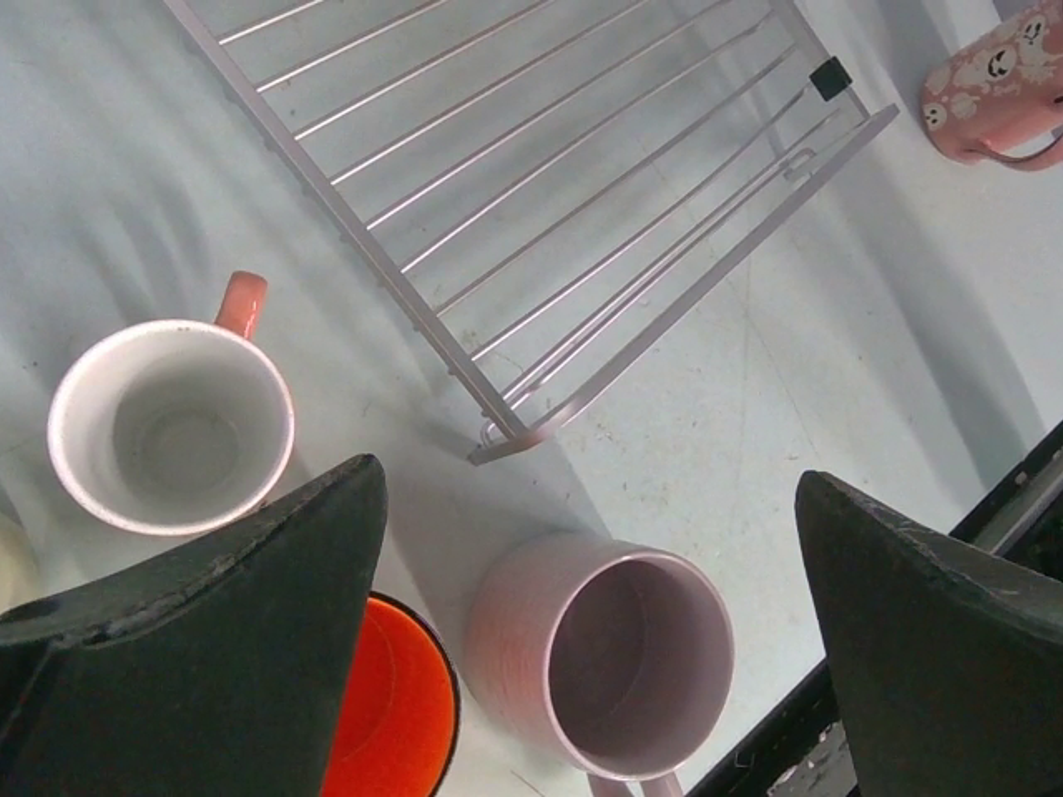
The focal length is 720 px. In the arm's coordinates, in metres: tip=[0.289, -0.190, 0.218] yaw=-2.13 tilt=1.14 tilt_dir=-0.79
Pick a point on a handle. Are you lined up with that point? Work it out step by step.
Handle: at (241, 306)
Where the gripper would land if lowered vertically: (392, 522)
Error right in the picture ≈ -0.071 m
Error up in the picture ≈ 0.074 m
Picture right, in the arm's axes = (cos(yaw), sin(yaw)) = (cos(-2.13), sin(-2.13)) = (-0.531, -0.848)
Picture up, in the arm's axes = (-sin(yaw), cos(yaw)) = (0.848, -0.531)
Move = error right * picture right + error up * picture up = -0.071 * (-0.531, -0.848) + 0.074 * (0.848, -0.531) = (0.100, 0.021) m
Target = tip + move = (0.289, -0.190) + (0.100, 0.021) = (0.389, -0.169) m
Distance to move = sqrt(0.100^2 + 0.021^2) = 0.102 m
Lined up (within 0.02 m)? 0.102 >= 0.02, so no
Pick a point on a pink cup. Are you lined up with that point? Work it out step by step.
Pink cup: at (598, 640)
Where the gripper would land if lowered vertically: (392, 522)
Error right in the picture ≈ 0.105 m
Error up in the picture ≈ -0.058 m
Picture right, in the arm's axes = (cos(yaw), sin(yaw)) = (cos(-2.13), sin(-2.13)) = (-0.531, -0.848)
Picture up, in the arm's axes = (-sin(yaw), cos(yaw)) = (0.848, -0.531)
Move = error right * picture right + error up * picture up = 0.105 * (-0.531, -0.848) + (-0.058) * (0.848, -0.531) = (-0.105, -0.058) m
Target = tip + move = (0.289, -0.190) + (-0.105, -0.058) = (0.184, -0.248) m
Distance to move = sqrt((-0.105)^2 + (-0.058)^2) = 0.120 m
Lined up (within 0.02 m)? 0.120 >= 0.02, so no
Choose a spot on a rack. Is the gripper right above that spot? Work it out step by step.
Rack: at (510, 133)
Where the gripper would land if lowered vertically: (392, 522)
Error right in the picture ≈ 0.052 m
Error up in the picture ≈ 0.213 m
Picture right, in the arm's axes = (cos(yaw), sin(yaw)) = (cos(-2.13), sin(-2.13)) = (-0.531, -0.848)
Picture up, in the arm's axes = (-sin(yaw), cos(yaw)) = (0.848, -0.531)
Move = error right * picture right + error up * picture up = 0.052 * (-0.531, -0.848) + 0.213 * (0.848, -0.531) = (0.153, -0.157) m
Target = tip + move = (0.289, -0.190) + (0.153, -0.157) = (0.442, -0.347) m
Distance to move = sqrt(0.153^2 + (-0.157)^2) = 0.219 m
Lined up (within 0.02 m)? 0.219 >= 0.02, so no
